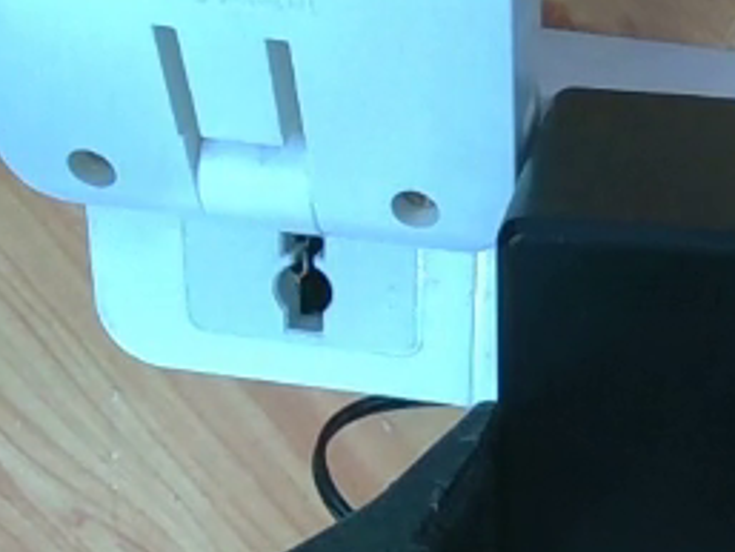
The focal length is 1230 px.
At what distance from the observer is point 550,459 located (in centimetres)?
12.7

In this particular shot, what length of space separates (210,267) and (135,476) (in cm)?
7.5

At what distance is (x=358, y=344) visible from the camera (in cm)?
18.0

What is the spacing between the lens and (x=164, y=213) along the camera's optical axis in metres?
0.17

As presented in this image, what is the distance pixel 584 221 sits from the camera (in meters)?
0.12

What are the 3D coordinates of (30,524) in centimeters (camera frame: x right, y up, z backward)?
(-6.1, -4.7, -25.6)

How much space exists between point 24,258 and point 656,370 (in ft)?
0.46

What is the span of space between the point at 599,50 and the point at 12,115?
0.08 metres

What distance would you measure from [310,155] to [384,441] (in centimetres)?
8.6

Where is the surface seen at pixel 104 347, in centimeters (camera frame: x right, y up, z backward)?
(-4.3, -1.2, -23.3)

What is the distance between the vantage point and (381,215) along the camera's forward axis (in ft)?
0.50

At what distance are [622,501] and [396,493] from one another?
27 mm

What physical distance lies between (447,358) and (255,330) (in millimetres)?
28

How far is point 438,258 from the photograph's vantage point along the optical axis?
16.9cm

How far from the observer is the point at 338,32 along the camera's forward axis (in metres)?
0.14

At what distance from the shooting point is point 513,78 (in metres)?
0.13

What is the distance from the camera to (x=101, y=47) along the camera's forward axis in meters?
0.15

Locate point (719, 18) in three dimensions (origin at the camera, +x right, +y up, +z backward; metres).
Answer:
(0.051, 0.038, -0.175)
